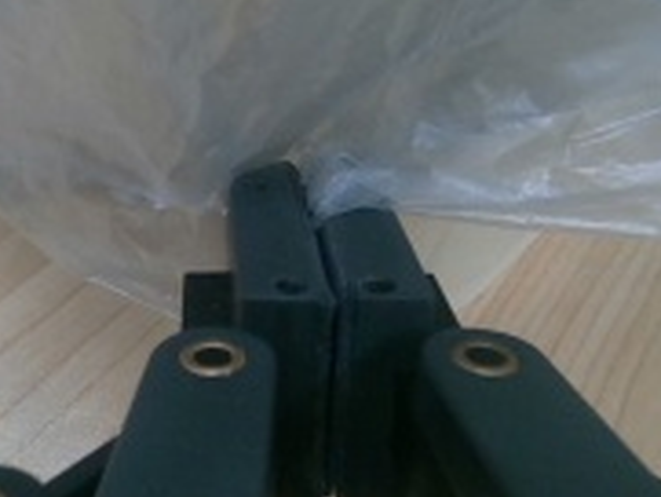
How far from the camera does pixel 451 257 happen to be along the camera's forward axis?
0.535 ft

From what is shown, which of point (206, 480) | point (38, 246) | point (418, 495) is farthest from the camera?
point (38, 246)

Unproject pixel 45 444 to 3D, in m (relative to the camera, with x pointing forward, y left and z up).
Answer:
(0.133, 0.049, -0.033)

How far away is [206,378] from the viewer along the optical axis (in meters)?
0.070

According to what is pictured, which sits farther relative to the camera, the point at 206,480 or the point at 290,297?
the point at 290,297

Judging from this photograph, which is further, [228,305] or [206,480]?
[228,305]

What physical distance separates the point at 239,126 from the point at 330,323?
0.112 feet

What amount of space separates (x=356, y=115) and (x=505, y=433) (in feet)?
0.172

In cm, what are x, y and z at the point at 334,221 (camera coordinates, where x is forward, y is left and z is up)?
(9.9, 0.0, 0.3)

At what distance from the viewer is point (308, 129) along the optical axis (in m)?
0.107

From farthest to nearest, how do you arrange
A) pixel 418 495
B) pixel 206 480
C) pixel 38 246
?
pixel 38 246
pixel 418 495
pixel 206 480

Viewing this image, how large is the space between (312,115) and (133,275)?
5.7 cm

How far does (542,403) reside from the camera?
70 mm

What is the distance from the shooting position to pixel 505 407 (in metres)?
0.069

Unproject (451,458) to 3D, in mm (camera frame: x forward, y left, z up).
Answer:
(69, -10, -17)

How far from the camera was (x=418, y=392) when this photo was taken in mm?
76

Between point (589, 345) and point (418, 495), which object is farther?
point (589, 345)

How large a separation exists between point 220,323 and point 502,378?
0.031m

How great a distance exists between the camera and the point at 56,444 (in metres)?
0.133

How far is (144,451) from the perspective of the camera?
6.0 cm

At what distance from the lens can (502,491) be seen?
0.060 meters
